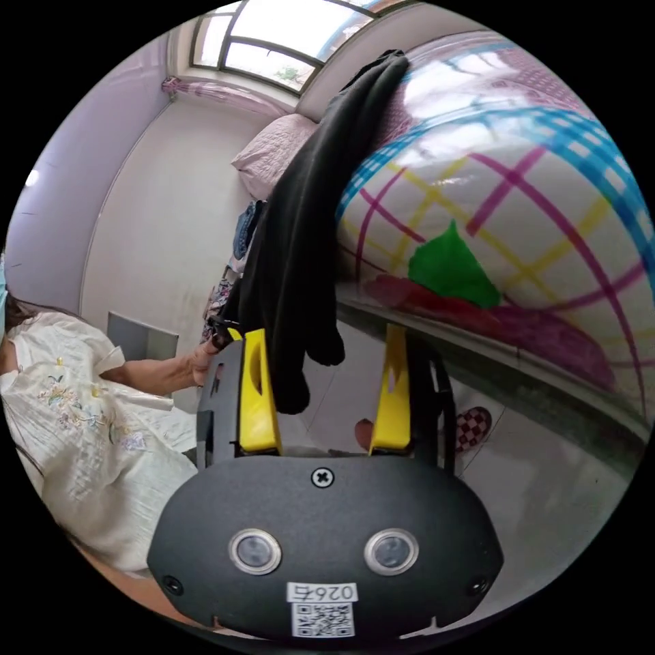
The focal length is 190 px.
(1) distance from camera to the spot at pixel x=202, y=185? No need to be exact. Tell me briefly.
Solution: About 1.5 m from the camera.
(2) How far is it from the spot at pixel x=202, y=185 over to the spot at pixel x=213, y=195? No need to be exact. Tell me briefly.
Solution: Somewhere around 0.2 m.
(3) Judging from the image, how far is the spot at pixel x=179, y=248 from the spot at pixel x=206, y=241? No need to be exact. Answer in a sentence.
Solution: I'd say 0.3 m.
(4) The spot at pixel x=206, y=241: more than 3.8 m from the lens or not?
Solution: no
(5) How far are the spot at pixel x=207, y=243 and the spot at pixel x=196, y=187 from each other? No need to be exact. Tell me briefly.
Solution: Roughly 0.7 m.
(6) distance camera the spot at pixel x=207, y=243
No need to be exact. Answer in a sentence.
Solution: It's about 1.8 m away.
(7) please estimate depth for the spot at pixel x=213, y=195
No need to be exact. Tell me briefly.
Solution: 1.6 m.
